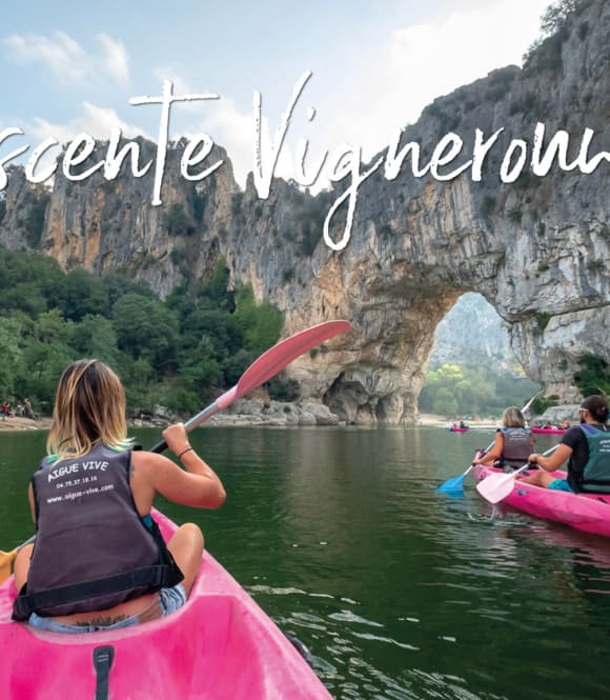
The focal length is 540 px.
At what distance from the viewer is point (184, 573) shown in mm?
2217

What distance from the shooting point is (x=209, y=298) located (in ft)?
165

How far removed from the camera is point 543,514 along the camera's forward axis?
20.2 feet

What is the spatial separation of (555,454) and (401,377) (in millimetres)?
39451

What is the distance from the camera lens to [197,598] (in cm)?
214

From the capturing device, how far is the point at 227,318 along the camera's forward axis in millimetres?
45125

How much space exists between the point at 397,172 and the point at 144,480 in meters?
35.4

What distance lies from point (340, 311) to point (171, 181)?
2389 centimetres

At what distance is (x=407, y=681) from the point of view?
2547 mm

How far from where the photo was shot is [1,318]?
2930cm

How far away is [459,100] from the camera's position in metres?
32.9

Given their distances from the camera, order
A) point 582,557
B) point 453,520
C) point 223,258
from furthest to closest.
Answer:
point 223,258 > point 453,520 > point 582,557

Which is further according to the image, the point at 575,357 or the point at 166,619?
the point at 575,357

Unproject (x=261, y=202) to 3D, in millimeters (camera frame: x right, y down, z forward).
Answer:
(-3790, -12785, 46531)

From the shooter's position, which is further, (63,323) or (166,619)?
(63,323)

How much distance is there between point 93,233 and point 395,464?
48416mm

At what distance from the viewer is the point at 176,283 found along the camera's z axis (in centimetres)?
5069

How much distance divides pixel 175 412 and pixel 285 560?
33.2 m

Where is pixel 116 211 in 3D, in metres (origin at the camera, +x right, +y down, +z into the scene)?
(-18.36, -13.50, 52.12)

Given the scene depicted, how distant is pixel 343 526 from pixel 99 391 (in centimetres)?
462

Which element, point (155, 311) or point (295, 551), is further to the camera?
point (155, 311)

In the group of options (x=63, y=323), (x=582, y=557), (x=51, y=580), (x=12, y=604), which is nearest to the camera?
(x=51, y=580)

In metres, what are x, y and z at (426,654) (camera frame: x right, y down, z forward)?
(0.64, 1.61, 2.83)
